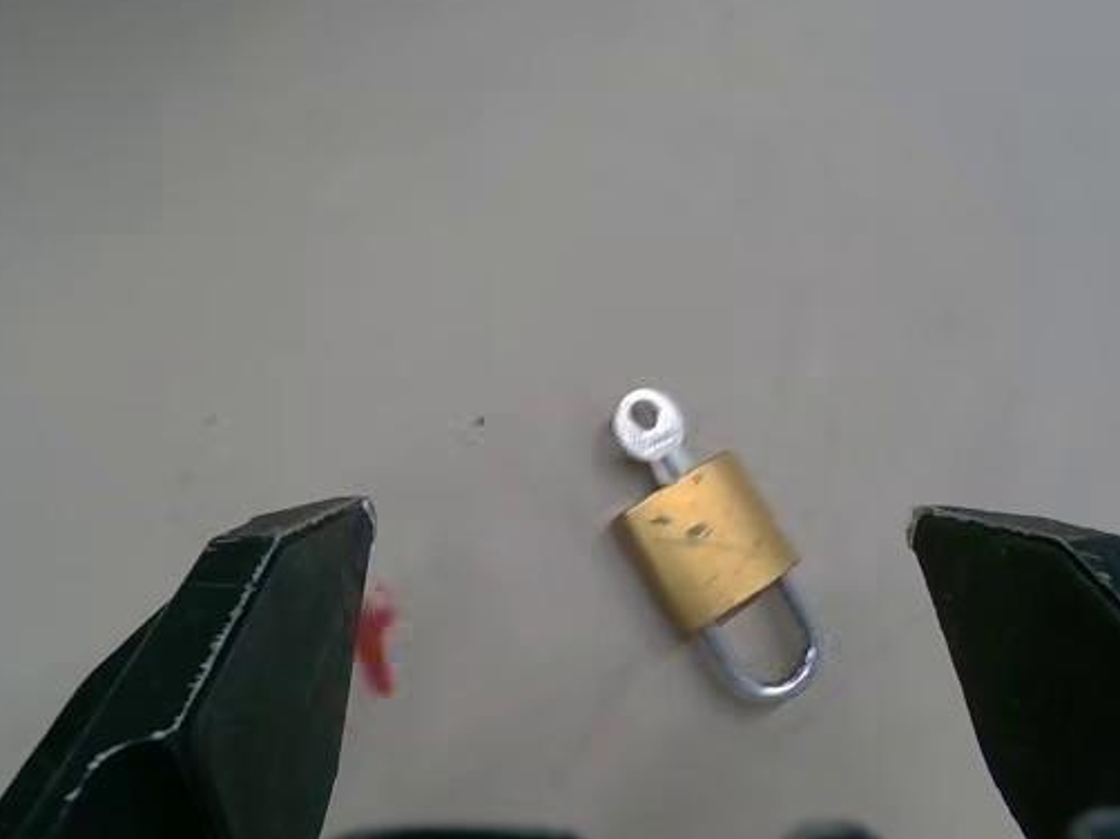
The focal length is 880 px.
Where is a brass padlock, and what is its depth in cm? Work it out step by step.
Pixel: (708, 541)
Endpoints: (620, 402), (799, 692)
Size in the image = √((799 − 620)² + (692 − 402)²) = 341 px
Physical size ≈ 5.7 cm
Depth = focal length × physical size ÷ size in the image = 880 × 5.7 ÷ 341 = 14.7 cm
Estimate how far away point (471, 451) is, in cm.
14.5
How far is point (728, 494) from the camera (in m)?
0.14
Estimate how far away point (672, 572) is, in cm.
14.2
